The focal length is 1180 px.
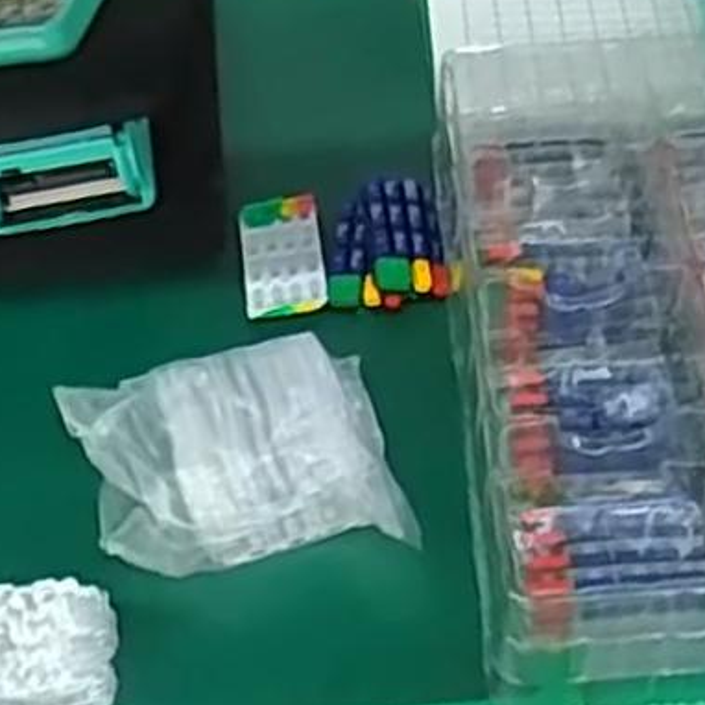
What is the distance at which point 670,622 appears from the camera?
397 millimetres

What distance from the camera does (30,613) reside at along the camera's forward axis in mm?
406

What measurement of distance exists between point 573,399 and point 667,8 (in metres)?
0.281

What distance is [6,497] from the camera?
19.58 inches

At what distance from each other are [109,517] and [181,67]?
9.45 inches

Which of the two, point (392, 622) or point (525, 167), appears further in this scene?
point (525, 167)

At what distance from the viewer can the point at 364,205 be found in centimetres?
54.1

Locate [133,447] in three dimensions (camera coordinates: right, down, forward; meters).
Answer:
(-0.081, 0.035, 0.452)

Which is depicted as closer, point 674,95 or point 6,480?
point 6,480

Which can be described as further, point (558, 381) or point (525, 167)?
point (525, 167)

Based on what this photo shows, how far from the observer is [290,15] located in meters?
0.654

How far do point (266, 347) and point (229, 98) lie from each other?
7.81 inches

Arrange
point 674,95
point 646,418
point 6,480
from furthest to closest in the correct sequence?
1. point 674,95
2. point 6,480
3. point 646,418

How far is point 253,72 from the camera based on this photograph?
2.078ft

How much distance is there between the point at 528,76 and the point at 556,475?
25.3 cm

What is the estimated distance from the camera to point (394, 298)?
1.717 ft

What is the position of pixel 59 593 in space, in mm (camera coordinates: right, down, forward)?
(-98, 81, 411)

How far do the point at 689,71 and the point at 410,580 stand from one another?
295mm

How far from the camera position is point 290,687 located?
0.478m

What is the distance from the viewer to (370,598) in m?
0.482

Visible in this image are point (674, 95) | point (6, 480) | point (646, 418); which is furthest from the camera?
point (674, 95)

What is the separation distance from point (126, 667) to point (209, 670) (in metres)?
0.032

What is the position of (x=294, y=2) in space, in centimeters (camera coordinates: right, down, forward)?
(-3.2, -19.5, 66.0)
